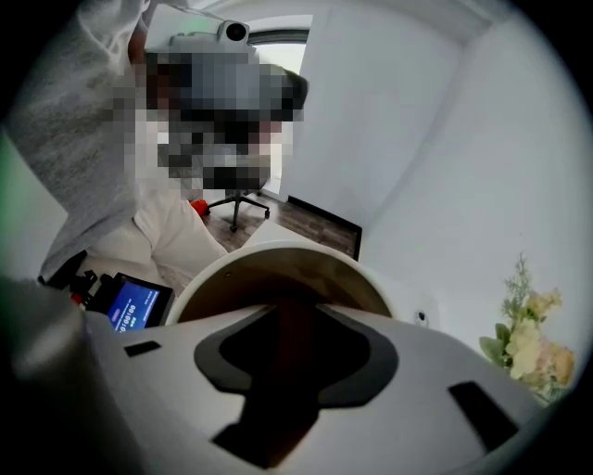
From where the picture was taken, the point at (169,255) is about 11.3 in away.
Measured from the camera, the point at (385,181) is 40.1 in away.
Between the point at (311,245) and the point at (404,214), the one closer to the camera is the point at (311,245).
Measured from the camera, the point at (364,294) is 5.2 in away.
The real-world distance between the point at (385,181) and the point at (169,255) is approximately 55.1 in.
